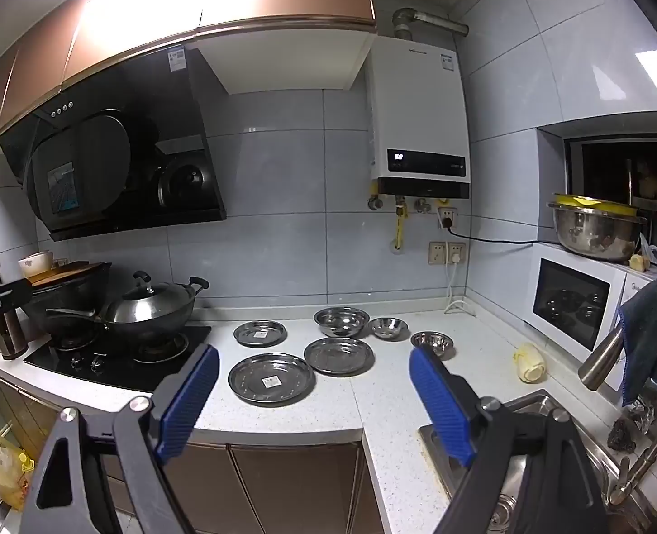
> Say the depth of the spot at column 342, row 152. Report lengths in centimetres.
88.7
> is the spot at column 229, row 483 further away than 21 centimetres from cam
Yes.
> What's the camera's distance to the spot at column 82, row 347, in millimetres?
642
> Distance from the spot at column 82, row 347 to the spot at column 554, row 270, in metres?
1.450
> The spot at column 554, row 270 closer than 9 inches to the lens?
No.
